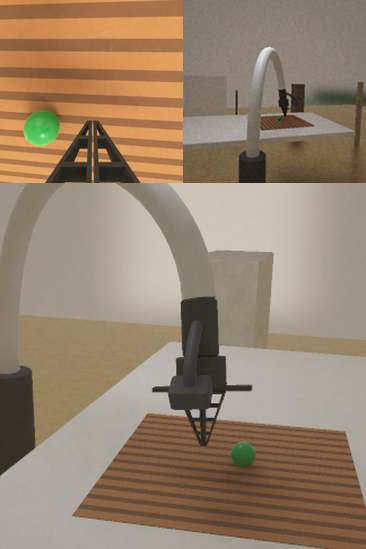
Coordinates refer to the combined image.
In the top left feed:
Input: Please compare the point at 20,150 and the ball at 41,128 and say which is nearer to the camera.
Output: The ball at 41,128 is closer to the camera.
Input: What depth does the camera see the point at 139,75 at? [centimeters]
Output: It's 10.6 centimeters away.
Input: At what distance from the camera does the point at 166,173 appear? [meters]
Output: About 0.145 meters.
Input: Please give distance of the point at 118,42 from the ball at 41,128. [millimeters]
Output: Just about 93 millimeters.
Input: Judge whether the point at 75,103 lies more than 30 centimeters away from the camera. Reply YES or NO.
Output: NO
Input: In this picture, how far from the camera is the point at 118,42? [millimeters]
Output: That's 99 millimeters.
